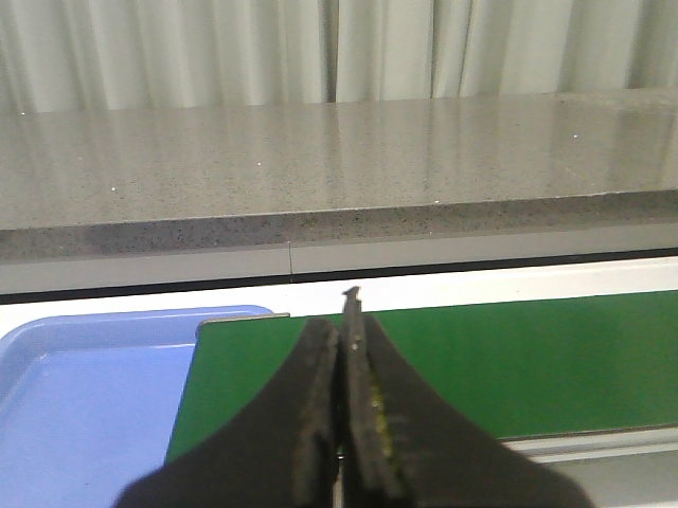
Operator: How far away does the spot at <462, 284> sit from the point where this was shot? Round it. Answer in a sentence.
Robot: I'd say 0.62 metres.
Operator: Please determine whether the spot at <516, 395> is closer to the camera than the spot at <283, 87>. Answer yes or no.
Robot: yes
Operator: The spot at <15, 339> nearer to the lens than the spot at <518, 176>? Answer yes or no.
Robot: yes
